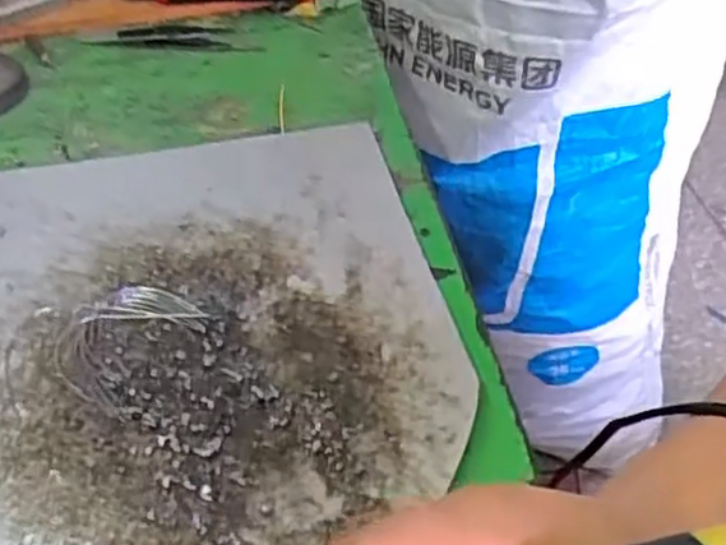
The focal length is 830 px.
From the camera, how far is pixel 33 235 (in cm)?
40.0

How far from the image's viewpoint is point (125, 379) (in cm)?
33.7

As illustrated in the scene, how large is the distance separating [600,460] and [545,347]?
0.31m

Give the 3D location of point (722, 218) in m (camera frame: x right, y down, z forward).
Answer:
(0.640, -0.096, 1.492)

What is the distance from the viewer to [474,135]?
645 mm

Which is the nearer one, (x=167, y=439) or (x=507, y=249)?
(x=167, y=439)

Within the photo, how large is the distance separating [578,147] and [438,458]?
44.4 centimetres

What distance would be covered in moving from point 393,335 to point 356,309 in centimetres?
2.1

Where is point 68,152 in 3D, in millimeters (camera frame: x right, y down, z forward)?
(-167, -68, 467)

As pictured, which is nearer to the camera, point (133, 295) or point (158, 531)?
point (158, 531)

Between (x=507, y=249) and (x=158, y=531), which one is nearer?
(x=158, y=531)

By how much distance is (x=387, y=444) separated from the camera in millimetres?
314

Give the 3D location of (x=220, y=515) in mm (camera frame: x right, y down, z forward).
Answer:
(-50, 85, 296)

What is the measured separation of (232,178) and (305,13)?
0.625 feet

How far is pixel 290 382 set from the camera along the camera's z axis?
0.34m

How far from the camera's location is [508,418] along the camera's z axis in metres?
0.33

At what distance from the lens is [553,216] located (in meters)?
0.73

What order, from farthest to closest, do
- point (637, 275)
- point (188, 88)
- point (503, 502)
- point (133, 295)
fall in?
point (637, 275)
point (188, 88)
point (133, 295)
point (503, 502)

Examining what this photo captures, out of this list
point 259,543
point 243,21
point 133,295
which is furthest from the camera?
point 243,21

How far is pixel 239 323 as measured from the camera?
35.8 centimetres

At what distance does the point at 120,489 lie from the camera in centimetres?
30.3

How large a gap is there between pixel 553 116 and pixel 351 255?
350mm

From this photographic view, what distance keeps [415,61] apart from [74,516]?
46.7 centimetres
